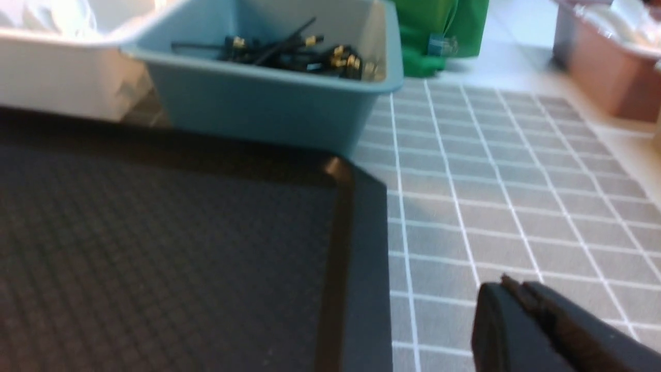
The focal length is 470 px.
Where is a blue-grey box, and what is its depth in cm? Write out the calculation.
Location: (268, 103)
Edges: (152, 78), (403, 78)
Apparent size = 403 - 152 = 251 px
Actual size: about 20.1 cm
Distance = focal length * actual size / apparent size = 470 * 20.1 / 251 = 37.6 cm
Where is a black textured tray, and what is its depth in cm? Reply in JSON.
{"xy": [154, 248], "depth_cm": 30.6}
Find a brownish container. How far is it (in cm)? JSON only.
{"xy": [603, 66], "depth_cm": 59.4}
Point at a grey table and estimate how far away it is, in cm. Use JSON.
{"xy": [516, 206], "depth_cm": 39.5}
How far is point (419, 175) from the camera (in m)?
0.419
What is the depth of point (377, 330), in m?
0.240
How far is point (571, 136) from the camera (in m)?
0.519
